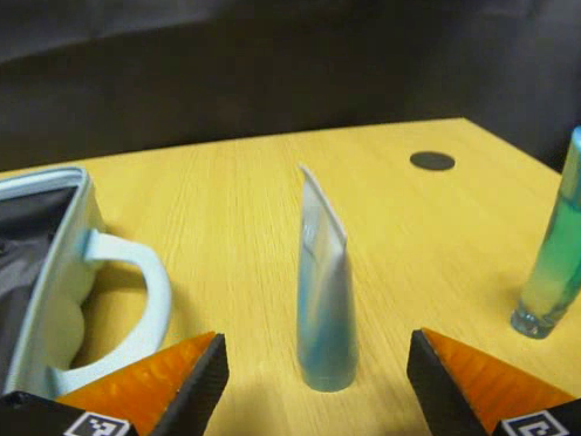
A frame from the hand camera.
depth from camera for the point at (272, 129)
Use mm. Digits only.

485

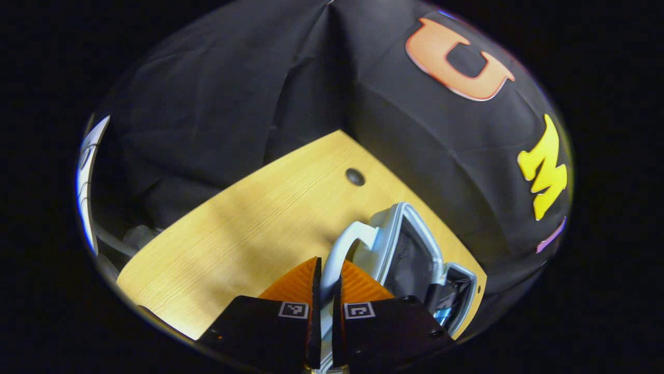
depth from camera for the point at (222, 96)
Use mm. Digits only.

323

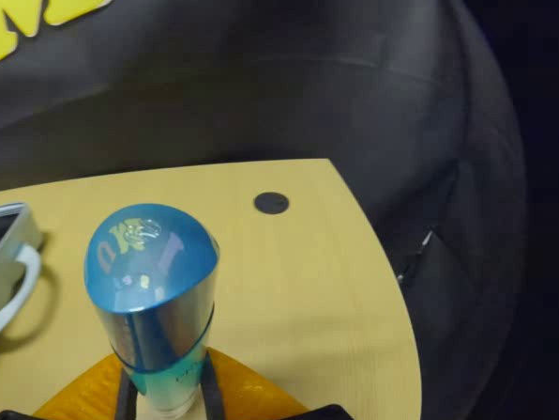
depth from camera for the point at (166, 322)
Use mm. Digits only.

68

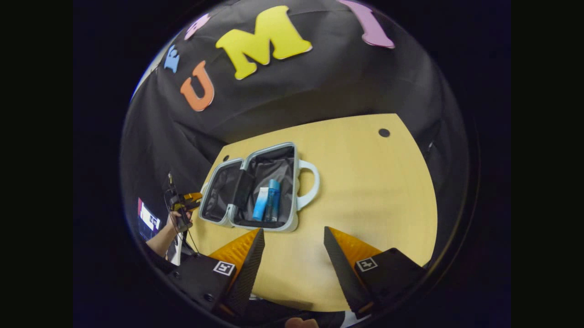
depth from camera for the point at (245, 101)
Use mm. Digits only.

658

